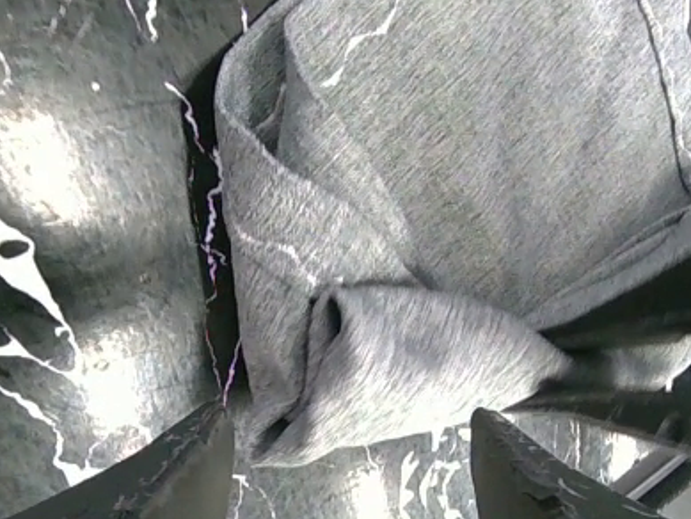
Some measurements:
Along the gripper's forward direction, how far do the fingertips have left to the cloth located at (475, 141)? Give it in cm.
12.8
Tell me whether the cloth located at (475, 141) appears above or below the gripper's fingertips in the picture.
above
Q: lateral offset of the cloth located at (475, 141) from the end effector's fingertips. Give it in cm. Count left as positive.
-4.0
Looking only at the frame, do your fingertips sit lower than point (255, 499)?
no
